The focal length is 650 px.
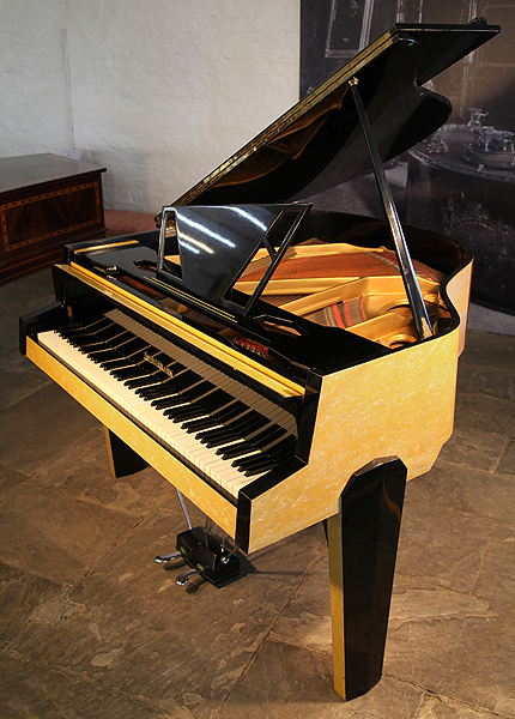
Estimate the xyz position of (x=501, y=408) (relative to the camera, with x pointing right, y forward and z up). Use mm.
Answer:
(1415, 3752, -282)

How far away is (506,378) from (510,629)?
214cm

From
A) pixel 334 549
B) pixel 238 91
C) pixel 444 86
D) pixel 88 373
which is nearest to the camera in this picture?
pixel 334 549

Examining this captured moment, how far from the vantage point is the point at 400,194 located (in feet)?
16.3

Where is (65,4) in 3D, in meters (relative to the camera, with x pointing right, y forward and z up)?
(-1.83, 6.16, 3.39)

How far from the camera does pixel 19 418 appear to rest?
12.2ft

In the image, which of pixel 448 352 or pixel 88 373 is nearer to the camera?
pixel 448 352

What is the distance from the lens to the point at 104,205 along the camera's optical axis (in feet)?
22.1

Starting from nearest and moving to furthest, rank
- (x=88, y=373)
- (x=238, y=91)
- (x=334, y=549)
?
(x=334, y=549) → (x=88, y=373) → (x=238, y=91)

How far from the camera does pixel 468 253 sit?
2.80 metres

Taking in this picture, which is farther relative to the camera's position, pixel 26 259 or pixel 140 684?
pixel 26 259

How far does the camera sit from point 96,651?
2.21m

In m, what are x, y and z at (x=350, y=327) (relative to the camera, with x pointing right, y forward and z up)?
(0.33, 2.31, 0.11)

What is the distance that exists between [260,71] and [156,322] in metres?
3.94

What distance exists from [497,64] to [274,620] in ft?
12.7

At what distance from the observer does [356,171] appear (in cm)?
303

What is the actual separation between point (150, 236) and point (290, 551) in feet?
4.99

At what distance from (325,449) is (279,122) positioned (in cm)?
113

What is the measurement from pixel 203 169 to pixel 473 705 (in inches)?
197

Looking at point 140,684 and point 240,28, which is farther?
point 240,28

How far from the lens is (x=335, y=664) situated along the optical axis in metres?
1.99

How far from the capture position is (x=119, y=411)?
2.09m

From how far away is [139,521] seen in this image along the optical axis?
9.34 feet
